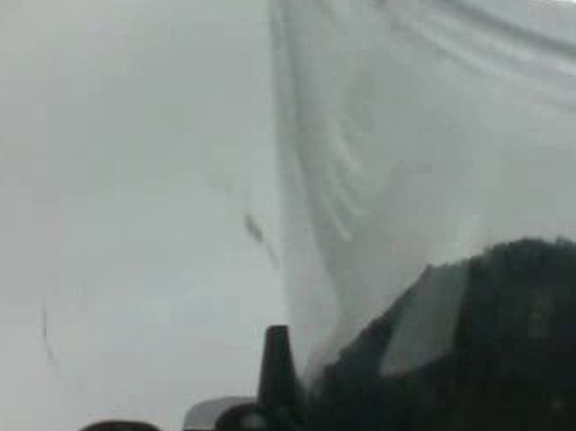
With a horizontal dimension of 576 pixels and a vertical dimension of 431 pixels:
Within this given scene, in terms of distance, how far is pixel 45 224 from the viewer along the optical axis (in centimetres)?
56.4

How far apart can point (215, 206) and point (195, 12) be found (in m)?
0.150

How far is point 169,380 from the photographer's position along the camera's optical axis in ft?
1.614

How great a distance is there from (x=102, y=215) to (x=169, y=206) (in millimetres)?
38

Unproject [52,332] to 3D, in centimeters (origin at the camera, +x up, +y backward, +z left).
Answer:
(-5.9, -52.5, 11.8)

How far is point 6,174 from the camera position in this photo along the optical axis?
59.1 centimetres

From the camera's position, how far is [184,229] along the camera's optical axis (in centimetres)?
53.9

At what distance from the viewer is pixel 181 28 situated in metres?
0.625

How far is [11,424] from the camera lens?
0.501m

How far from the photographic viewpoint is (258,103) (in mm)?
573

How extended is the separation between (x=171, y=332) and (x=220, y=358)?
0.032 metres

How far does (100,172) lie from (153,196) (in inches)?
1.55

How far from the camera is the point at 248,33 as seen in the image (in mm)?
607

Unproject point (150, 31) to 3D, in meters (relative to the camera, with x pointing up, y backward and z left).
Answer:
(0.112, -0.630, 0.084)

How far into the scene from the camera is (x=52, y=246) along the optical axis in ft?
1.819

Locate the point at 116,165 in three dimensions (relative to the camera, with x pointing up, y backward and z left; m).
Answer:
(0.028, -0.575, 0.095)
